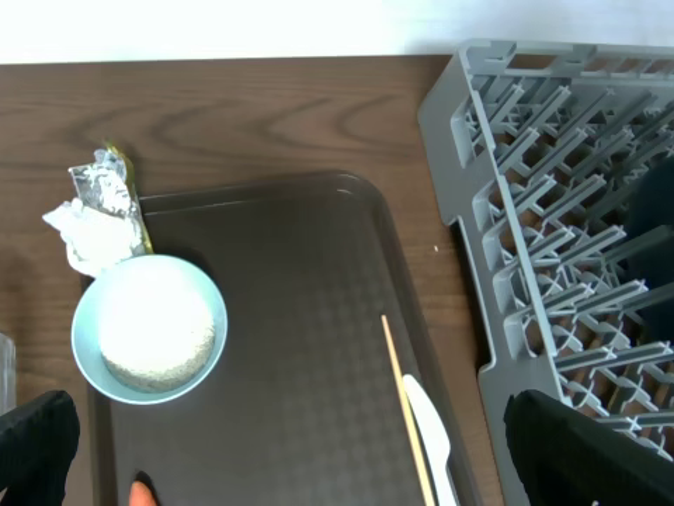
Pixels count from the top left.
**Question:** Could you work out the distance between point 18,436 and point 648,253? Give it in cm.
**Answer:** 51.0 centimeters

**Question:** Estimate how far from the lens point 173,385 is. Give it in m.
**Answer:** 0.367 meters

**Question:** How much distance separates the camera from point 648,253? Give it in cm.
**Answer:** 44.9 centimeters

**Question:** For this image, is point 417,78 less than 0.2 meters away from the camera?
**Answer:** No

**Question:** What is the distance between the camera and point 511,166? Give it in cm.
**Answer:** 54.1 centimeters

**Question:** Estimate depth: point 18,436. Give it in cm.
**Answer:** 7.1 centimeters

